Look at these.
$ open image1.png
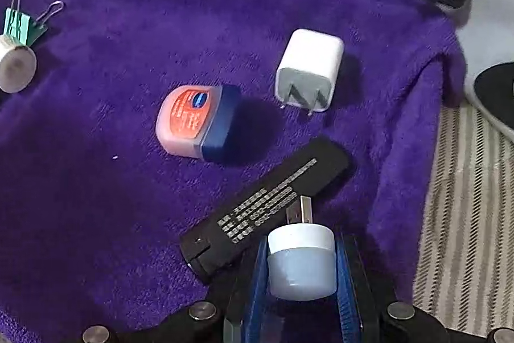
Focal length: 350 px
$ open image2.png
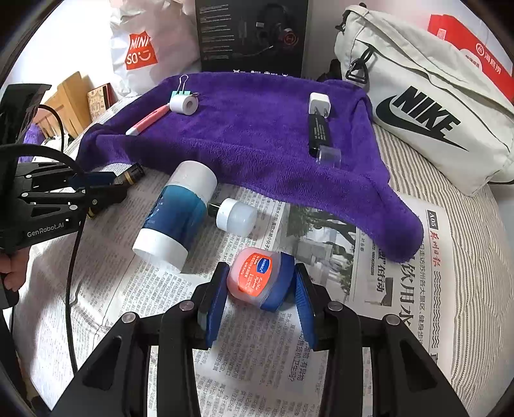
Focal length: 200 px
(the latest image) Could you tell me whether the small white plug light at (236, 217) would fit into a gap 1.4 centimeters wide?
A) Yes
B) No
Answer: B) No
